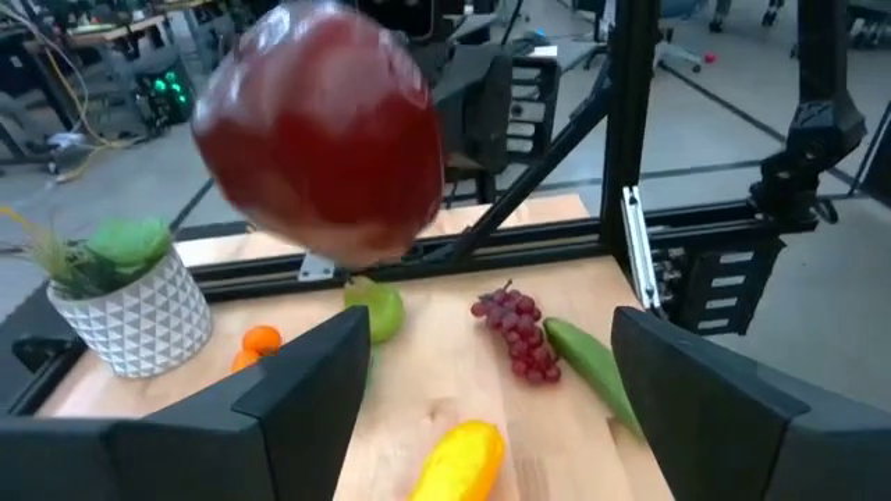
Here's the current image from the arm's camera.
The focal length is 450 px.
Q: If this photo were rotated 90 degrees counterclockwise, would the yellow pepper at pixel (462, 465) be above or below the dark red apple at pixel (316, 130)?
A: Above
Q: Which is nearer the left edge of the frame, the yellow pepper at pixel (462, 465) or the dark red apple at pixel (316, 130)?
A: The dark red apple
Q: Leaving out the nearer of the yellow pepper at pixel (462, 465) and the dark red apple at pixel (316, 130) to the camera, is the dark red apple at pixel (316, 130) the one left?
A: No
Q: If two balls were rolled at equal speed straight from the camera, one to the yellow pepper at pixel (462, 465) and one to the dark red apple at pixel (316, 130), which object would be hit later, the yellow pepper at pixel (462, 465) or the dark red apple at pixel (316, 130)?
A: The yellow pepper
